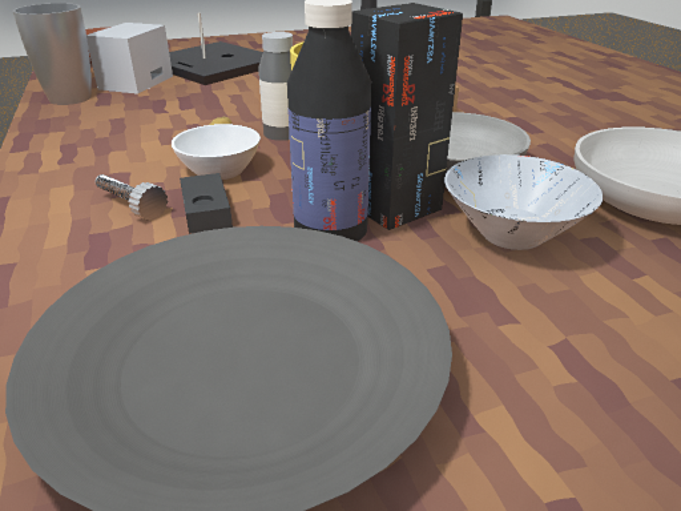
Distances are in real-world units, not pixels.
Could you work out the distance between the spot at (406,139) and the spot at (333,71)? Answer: Around 8.0 cm
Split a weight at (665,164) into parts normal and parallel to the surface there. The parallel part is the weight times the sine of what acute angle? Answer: Around 37°
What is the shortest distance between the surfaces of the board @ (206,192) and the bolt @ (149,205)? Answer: Around 1.2 cm
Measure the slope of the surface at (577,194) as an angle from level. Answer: Around 53°
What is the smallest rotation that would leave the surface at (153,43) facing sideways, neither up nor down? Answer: Around 0°
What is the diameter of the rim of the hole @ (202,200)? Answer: Around 1.7 cm
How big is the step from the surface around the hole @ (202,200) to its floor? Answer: Around 0.4 cm
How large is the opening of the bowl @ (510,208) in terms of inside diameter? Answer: Around 10.8 cm
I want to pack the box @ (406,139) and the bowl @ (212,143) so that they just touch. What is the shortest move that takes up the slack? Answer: Around 10.2 cm
